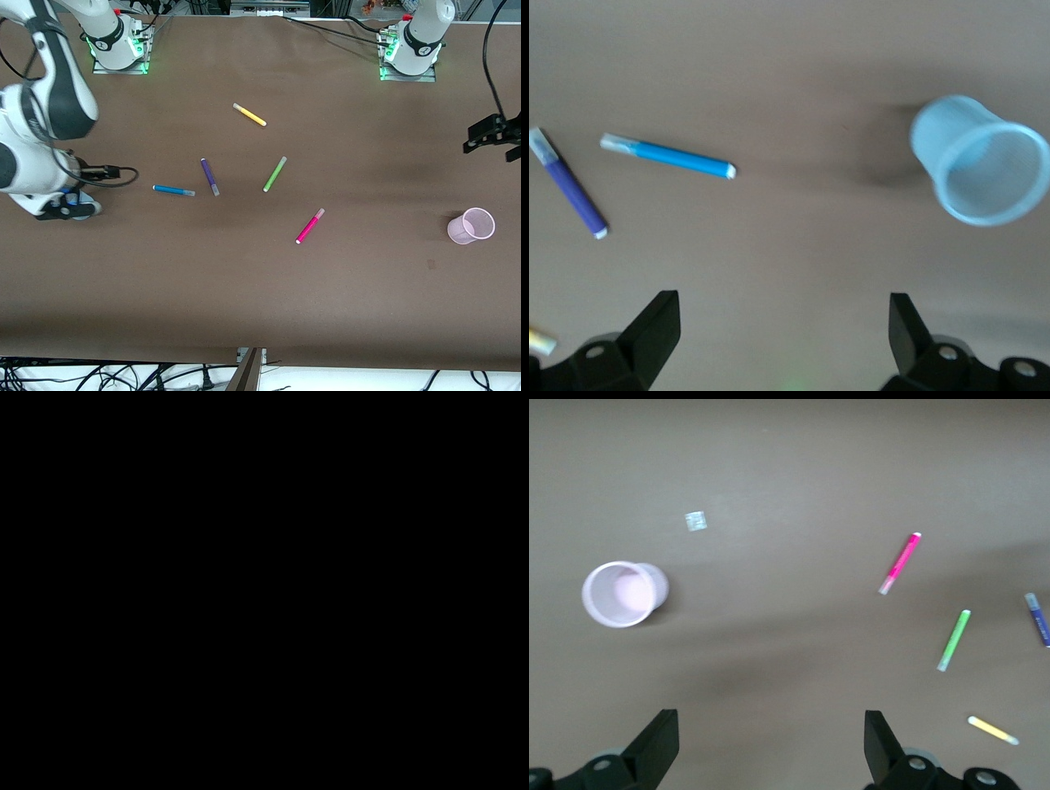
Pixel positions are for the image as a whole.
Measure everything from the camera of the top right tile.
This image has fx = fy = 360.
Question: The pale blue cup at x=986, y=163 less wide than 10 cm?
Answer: yes

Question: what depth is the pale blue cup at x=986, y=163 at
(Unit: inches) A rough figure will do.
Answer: It's about 14 in away.

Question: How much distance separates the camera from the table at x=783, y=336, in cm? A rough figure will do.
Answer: Looks like 49 cm.

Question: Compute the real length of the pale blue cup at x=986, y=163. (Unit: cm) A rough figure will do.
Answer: Around 13 cm, longest side.

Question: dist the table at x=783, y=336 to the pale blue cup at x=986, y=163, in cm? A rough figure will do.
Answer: 35 cm or so.

